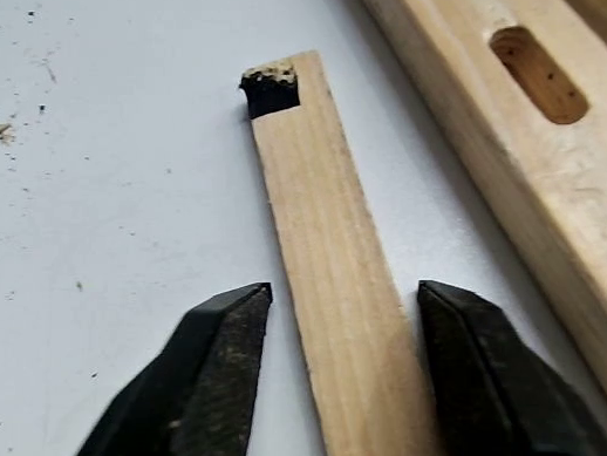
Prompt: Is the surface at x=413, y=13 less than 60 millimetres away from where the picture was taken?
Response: no

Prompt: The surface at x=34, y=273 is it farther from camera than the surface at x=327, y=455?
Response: yes

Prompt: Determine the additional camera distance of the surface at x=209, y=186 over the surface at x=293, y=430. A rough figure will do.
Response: 36 millimetres, approximately.

